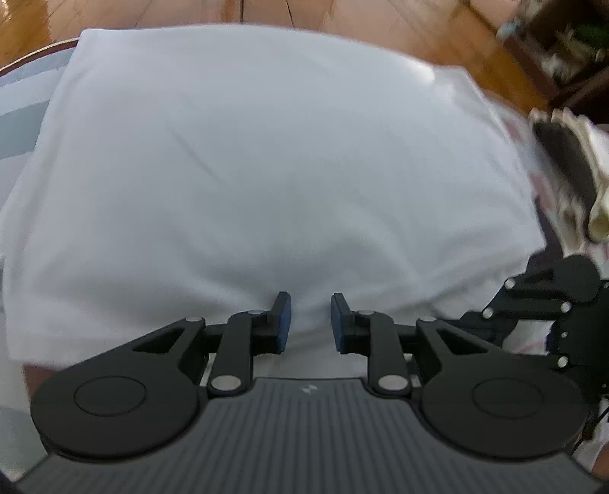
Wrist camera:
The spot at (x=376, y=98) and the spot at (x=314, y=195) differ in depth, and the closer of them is the spot at (x=314, y=195).
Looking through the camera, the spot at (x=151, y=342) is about 8.1 cm away.
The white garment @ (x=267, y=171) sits 18.9 cm from the camera.
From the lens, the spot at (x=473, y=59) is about 50.3 cm away.
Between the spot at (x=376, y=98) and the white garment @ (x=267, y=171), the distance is 15.9 cm.
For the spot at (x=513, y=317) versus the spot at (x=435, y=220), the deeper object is the spot at (x=435, y=220).
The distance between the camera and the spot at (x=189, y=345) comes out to 8.0 cm.
